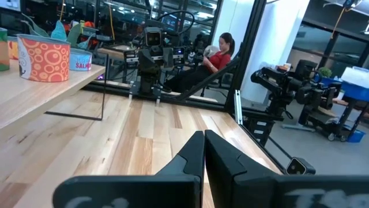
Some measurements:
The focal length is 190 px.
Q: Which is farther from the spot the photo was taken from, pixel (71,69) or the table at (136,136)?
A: The table at (136,136).
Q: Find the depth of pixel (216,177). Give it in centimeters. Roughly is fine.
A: 8 cm.
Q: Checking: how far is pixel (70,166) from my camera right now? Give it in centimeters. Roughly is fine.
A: 32 cm.
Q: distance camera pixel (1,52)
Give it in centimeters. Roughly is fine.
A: 28 cm.
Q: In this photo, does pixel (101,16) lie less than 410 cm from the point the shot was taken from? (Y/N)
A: Y.
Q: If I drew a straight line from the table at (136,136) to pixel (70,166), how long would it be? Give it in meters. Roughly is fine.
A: 0.17 m.
